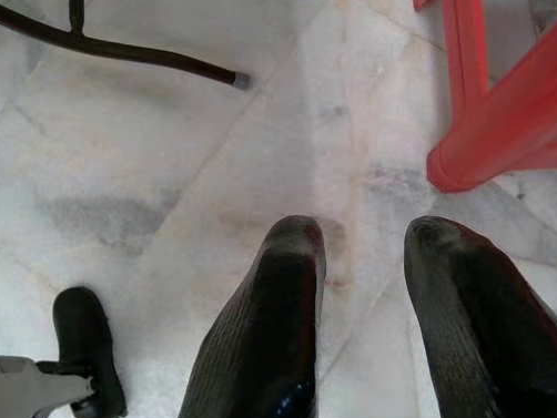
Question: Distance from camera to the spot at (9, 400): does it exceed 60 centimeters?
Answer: no

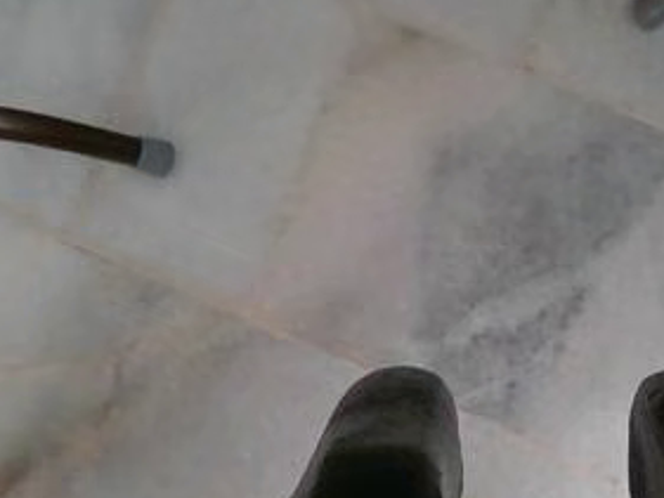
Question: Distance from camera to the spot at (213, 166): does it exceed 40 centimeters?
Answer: yes

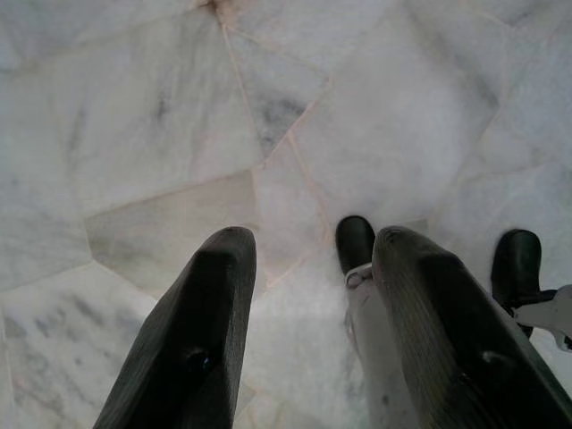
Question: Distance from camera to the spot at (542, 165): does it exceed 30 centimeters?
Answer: yes

